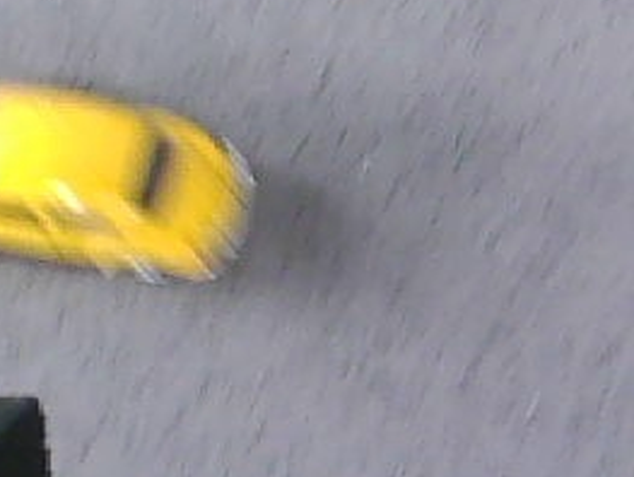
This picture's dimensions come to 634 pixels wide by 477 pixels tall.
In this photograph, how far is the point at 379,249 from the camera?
1.165ft

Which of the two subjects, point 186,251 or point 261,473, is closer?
point 186,251

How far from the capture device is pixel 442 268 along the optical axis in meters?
0.353

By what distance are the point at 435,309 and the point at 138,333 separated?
3.40 inches

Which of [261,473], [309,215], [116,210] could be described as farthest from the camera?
[309,215]

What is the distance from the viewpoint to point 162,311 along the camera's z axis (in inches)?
13.77

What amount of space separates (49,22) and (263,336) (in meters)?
0.124

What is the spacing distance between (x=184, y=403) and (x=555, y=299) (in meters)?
0.112

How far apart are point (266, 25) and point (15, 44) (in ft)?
0.257

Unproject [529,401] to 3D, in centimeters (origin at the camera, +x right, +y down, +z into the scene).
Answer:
(6.1, 4.7, 34.0)

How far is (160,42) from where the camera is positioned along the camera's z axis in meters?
0.379

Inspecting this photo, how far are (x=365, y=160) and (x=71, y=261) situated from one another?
9.2cm

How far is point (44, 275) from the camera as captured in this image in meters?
0.353

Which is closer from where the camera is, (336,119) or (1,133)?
(1,133)

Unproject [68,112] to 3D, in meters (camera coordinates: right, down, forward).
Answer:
(-0.061, -0.031, 0.297)

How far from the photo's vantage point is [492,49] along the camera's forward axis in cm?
37.9

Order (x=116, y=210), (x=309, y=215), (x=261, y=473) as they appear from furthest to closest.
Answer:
(x=309, y=215) > (x=261, y=473) > (x=116, y=210)

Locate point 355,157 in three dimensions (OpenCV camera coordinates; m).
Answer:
(0.012, -0.025, 0.365)

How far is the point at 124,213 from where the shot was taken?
0.953 feet

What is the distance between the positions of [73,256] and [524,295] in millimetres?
130

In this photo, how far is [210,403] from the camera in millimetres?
341

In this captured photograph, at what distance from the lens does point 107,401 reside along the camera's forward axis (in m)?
0.341
